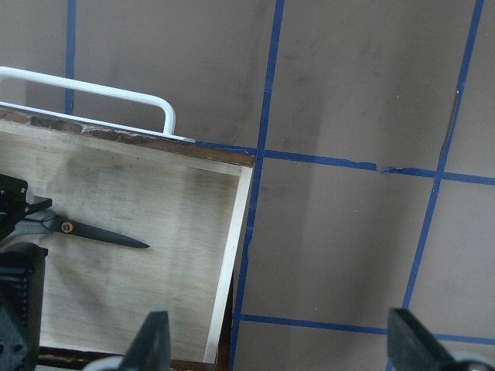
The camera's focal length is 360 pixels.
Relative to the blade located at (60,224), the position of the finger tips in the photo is lower.
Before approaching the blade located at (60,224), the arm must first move 7.7 inches to the left and 0.1 inches up.
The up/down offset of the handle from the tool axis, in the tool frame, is 5.6 inches up.
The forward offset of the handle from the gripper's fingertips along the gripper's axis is 6.3 inches.
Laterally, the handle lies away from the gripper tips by 8.5 inches to the left.
